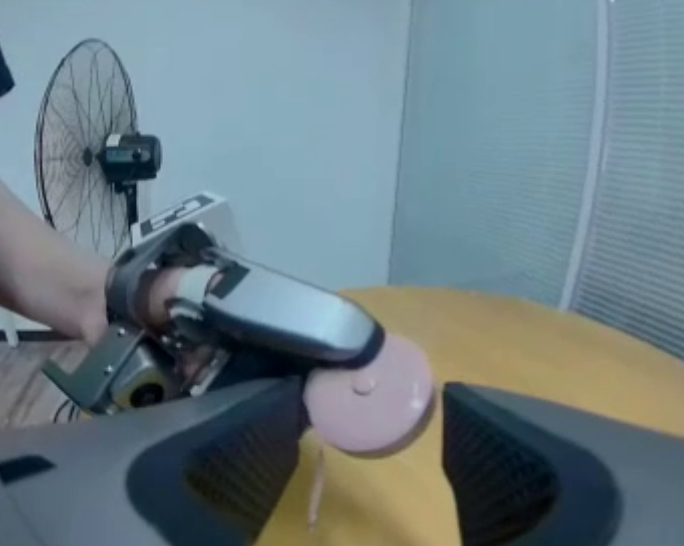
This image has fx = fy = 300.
Q1. Find the distance between pixel 412,201 and the camera.
A: 60 in
B: 115 in
A1. A: 60 in

Q2. Who's closer to the camera, the tape measure at 368,408 or pixel 151,143?
A: the tape measure at 368,408
B: pixel 151,143
A2. A: the tape measure at 368,408

Q3. Tell me the distance between the camera and pixel 454,139.
A: 46 in
B: 22 in
C: 98 in
A3. A: 46 in

Q4. Tell me how far into the scene pixel 524,215 sits, measured from the camera.
A: 20 in
B: 36 in
C: 6 in
D: 11 in
A4. B: 36 in

Q5. Tell me the distance between the camera and pixel 265,23.
A: 76 in
B: 49 in
A5. B: 49 in

Q6. Ranking pixel 263,500 and pixel 500,185 by distance from the camera, which comes out farther?
A: pixel 263,500
B: pixel 500,185
A6. B: pixel 500,185

